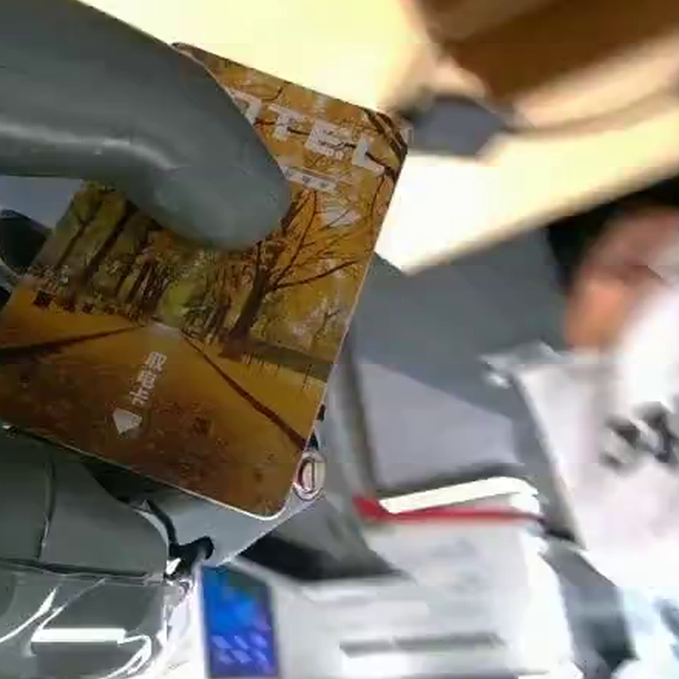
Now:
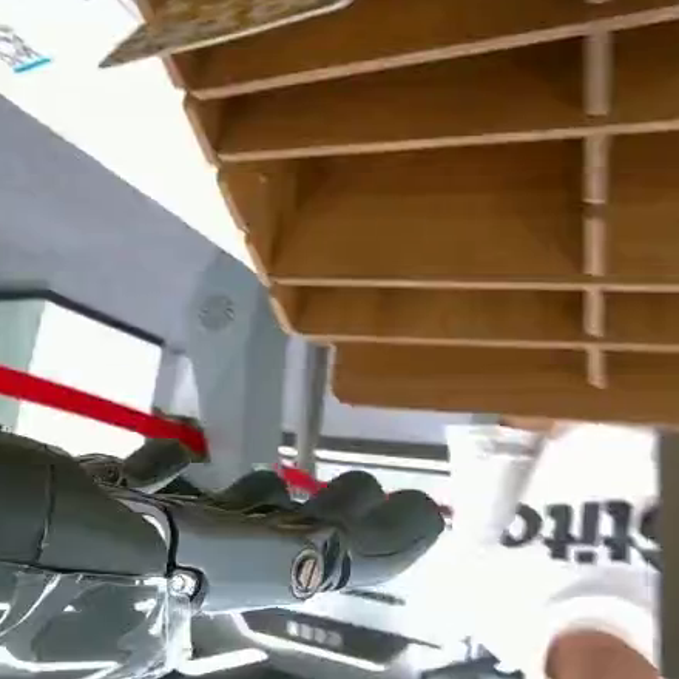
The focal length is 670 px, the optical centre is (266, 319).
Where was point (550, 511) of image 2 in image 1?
[642, 415]
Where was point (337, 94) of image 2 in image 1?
out of view
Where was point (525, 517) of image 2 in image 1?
[618, 430]
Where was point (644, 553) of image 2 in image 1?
out of view
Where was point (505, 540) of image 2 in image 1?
[612, 468]
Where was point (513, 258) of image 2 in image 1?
out of view
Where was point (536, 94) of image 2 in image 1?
out of view
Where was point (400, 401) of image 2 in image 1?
[545, 76]
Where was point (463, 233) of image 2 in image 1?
out of view
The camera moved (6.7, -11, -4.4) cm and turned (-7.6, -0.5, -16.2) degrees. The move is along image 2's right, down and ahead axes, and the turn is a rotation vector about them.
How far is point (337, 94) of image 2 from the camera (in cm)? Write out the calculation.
Match in image 1: out of view, so can't triangulate
Estimated depth ≈ 18.6 cm
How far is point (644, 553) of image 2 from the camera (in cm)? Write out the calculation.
Match in image 1: out of view, so can't triangulate
Estimated depth ≈ 85.1 cm
